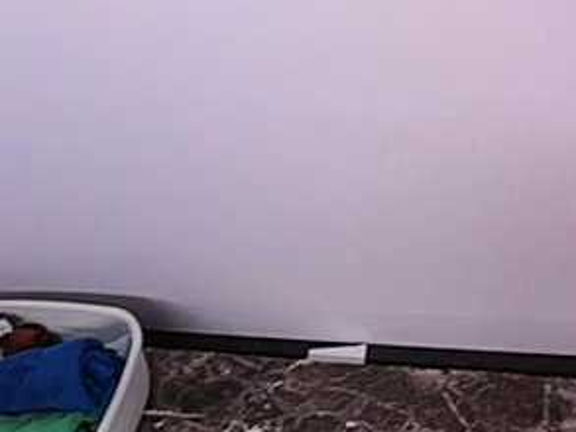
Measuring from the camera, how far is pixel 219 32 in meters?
0.466

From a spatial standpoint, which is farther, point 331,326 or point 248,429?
point 331,326

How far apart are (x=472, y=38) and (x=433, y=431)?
333mm

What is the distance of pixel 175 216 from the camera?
2.048 ft

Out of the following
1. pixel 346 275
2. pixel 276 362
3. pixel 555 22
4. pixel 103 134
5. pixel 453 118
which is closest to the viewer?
pixel 555 22

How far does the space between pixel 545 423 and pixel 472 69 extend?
304 mm

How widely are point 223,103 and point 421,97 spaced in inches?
5.95

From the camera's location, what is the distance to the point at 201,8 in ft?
1.491

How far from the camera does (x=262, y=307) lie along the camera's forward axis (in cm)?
68.6

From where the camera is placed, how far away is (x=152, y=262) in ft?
2.254

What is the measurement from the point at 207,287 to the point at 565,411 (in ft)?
1.224

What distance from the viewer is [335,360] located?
2.181 feet

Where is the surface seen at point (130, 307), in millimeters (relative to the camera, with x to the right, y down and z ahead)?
(-183, 106, 766)

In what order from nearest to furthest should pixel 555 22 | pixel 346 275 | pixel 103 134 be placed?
1. pixel 555 22
2. pixel 103 134
3. pixel 346 275

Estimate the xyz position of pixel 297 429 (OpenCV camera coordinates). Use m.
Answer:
(0.013, 0.196, 0.606)

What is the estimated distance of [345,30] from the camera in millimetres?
438

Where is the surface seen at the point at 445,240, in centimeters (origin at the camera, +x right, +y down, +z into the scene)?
(12.8, 1.8, 54.2)

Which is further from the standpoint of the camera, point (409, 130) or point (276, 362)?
point (276, 362)

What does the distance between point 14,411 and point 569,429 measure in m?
0.526

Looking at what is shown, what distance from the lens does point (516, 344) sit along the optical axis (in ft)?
1.969

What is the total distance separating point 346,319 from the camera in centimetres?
65.6

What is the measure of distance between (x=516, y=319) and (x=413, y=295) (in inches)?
3.77
